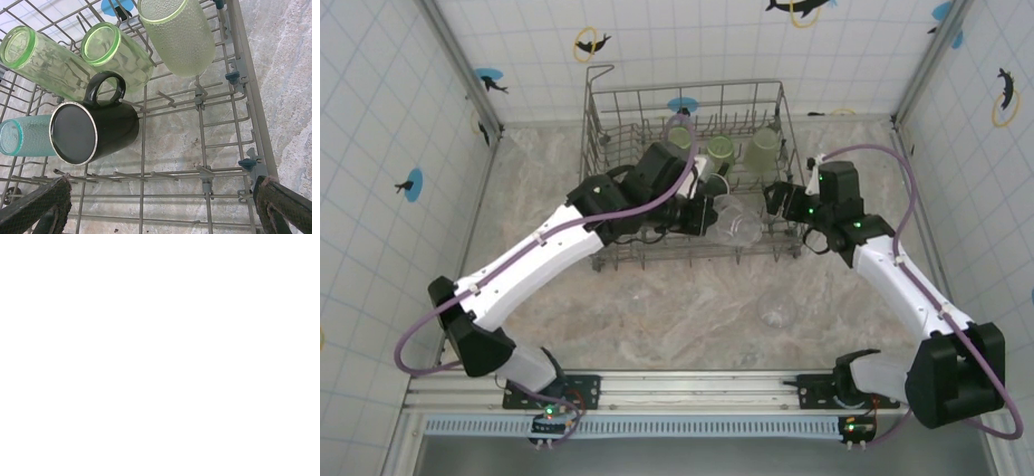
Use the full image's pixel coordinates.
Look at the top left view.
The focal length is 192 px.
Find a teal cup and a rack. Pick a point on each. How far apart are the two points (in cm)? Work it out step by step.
Teal cup: pixel (24, 139), depth ≈ 27.1 cm
Rack: pixel (200, 117), depth ≈ 25.8 cm
Gap across the image ≈ 25.0 cm
Depth gap = 27.1 - 25.8 = 1.3 cm
Straight-line distance = sqrt(gap across the image^2 + depth gap^2) = sqrt(25.0^2 + 1.3^2) = 25.0 cm
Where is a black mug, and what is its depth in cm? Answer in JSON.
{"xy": [93, 132], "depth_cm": 21.7}
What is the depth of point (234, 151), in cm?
25.7
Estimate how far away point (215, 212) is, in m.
0.240
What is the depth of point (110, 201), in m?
0.311
